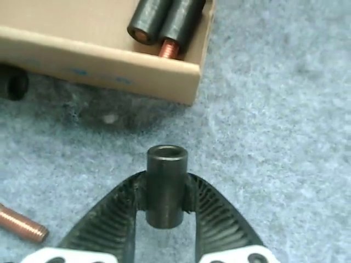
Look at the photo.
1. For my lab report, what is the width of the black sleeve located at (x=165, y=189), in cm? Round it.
Somewhere near 2 cm.
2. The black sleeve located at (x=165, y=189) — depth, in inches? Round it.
Somewhere near 4 in.
